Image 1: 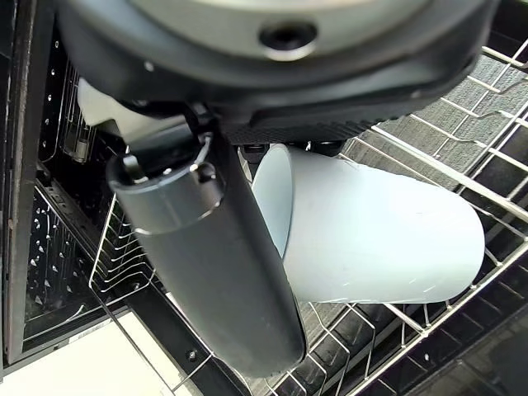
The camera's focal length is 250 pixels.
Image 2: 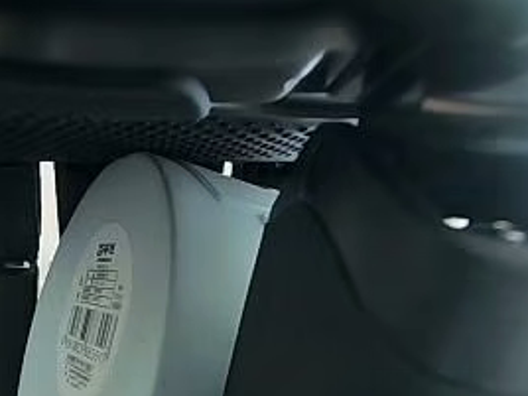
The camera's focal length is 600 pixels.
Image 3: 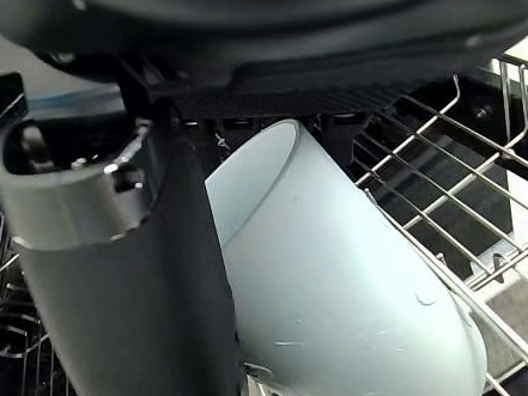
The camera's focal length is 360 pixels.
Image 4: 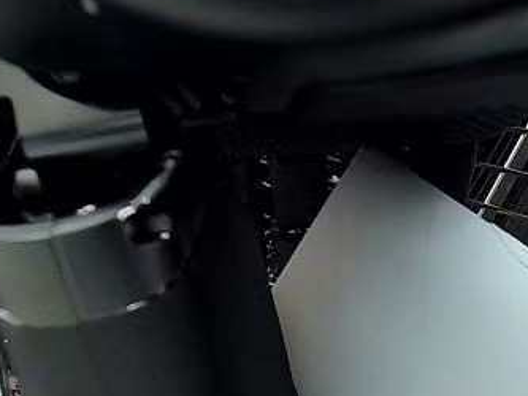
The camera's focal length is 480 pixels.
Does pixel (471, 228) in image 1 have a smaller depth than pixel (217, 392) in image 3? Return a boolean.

false

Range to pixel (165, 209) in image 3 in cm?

6.3 centimeters

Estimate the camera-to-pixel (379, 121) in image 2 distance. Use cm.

6.9 centimeters

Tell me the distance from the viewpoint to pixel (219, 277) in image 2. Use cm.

9.0 centimeters

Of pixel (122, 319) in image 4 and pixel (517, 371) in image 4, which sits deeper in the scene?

pixel (517, 371) in image 4

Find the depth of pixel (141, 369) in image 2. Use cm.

8.4 centimeters

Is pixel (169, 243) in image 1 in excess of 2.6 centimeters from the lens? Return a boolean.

true

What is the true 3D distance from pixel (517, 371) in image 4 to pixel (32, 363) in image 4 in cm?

8.8 centimeters

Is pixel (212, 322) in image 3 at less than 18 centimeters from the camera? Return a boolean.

true

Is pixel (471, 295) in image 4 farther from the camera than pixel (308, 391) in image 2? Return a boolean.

true

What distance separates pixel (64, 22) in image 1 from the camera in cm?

4.3 centimeters

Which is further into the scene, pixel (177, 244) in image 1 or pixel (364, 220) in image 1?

pixel (364, 220) in image 1

